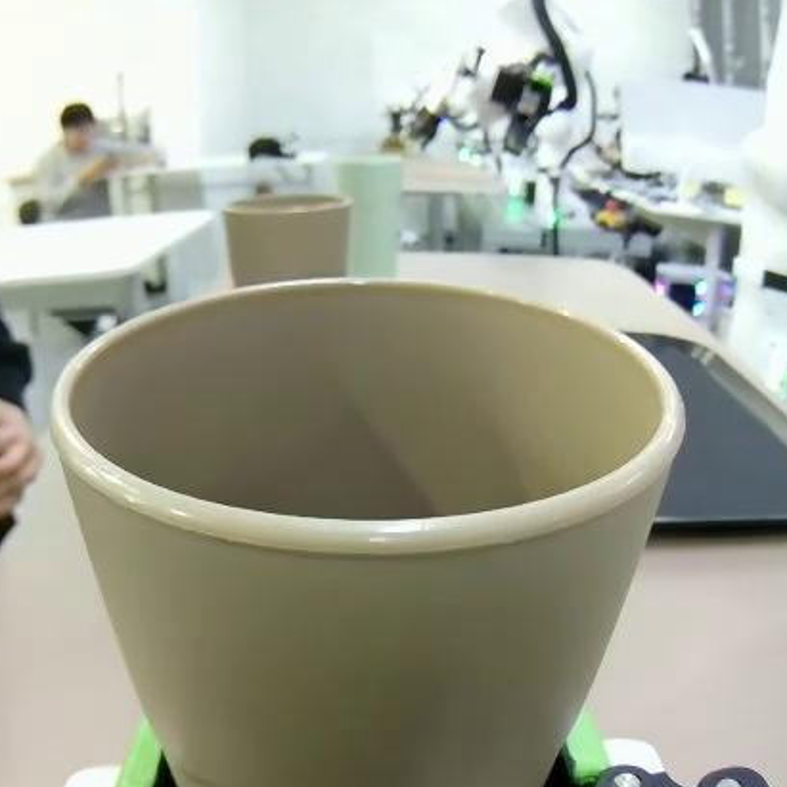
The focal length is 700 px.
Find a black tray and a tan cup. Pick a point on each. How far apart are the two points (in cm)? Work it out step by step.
Black tray: at (753, 472), depth ≈ 42.2 cm
Tan cup: at (284, 238), depth ≈ 41.7 cm
Gap across the image ≈ 35.6 cm
Depth gap = 42.2 - 41.7 = 0.5 cm
Straight-line distance = √(gap across the image² + depth gap²) = √(35.6² + 0.5²) = 35.6 cm
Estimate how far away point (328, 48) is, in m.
4.21
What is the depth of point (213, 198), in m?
3.55
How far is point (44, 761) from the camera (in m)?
0.25
